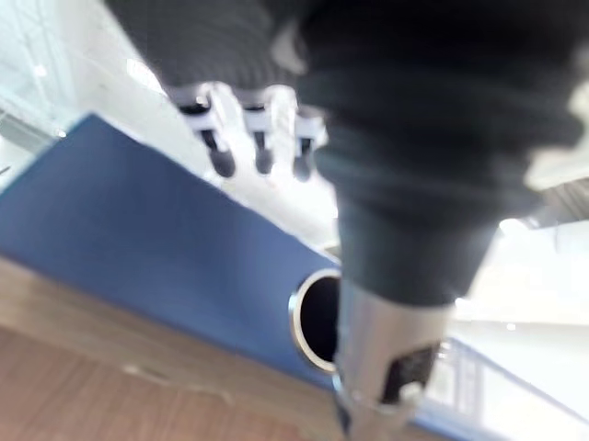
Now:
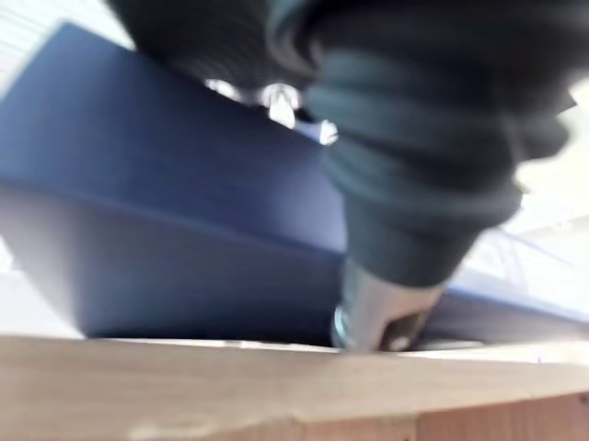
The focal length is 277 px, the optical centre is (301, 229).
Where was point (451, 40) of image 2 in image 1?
on the gripper
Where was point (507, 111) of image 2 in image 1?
on the gripper
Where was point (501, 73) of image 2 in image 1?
on the gripper
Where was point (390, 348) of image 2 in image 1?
on the gripper
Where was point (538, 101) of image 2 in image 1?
on the gripper
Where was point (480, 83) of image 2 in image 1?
on the gripper
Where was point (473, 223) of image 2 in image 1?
on the gripper
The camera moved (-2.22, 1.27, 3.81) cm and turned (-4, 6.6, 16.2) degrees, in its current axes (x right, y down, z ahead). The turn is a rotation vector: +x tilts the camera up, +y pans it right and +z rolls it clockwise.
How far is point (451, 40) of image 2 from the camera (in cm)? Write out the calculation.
Same point in image 1: it moves with the camera, so can't triangulate
Depth by eye ≈ 4.2 cm
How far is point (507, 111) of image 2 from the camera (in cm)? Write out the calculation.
Same point in image 1: it moves with the camera, so can't triangulate
Depth by eye ≈ 4.9 cm
